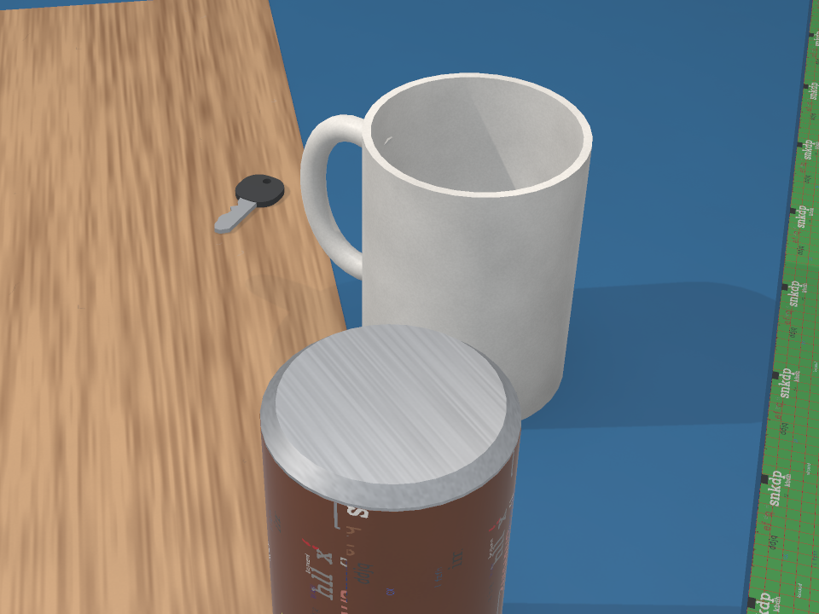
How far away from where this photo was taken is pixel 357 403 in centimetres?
34.1

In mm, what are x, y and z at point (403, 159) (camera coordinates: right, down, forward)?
(-2, -55, 510)

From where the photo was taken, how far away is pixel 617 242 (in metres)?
0.599

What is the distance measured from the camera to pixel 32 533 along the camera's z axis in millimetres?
464

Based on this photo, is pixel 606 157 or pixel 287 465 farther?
pixel 606 157

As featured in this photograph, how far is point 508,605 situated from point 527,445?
7.4cm

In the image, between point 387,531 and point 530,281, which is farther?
point 530,281

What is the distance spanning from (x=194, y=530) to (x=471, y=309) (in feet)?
0.398

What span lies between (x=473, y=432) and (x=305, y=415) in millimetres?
41

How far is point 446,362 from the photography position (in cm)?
35.3

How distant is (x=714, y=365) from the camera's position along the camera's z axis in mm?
539

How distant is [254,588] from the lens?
0.448m

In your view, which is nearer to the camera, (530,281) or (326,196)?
(530,281)

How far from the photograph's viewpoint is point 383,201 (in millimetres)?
460

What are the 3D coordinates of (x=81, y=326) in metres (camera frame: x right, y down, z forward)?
(-0.132, 0.008, 0.547)

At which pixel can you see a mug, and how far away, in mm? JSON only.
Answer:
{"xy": [464, 240], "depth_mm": 451}

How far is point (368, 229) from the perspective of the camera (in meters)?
0.480

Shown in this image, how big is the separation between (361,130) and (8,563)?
19.4 centimetres
